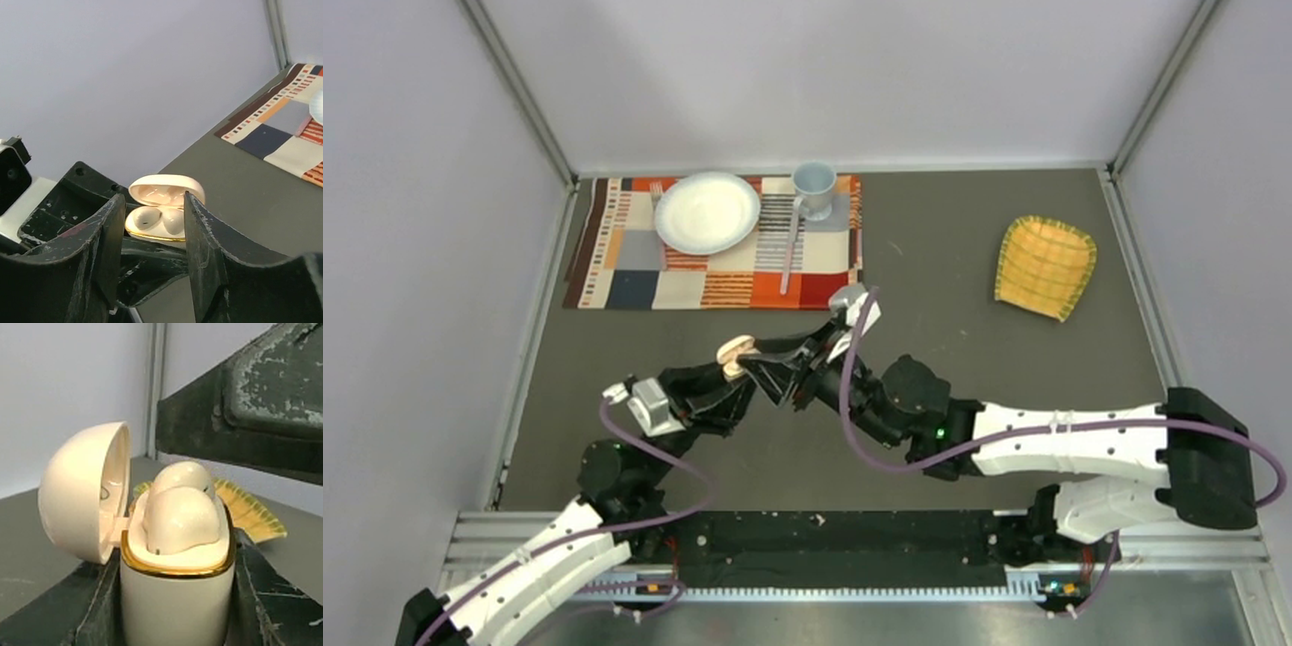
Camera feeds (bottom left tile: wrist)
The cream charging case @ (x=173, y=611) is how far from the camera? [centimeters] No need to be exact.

10

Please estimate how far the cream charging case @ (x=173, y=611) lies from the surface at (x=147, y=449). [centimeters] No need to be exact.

101

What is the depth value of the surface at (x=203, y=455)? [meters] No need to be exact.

0.14

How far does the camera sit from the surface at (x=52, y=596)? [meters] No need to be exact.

0.10

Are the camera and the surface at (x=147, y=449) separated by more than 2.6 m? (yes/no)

no

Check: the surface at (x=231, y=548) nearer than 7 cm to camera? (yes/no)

no

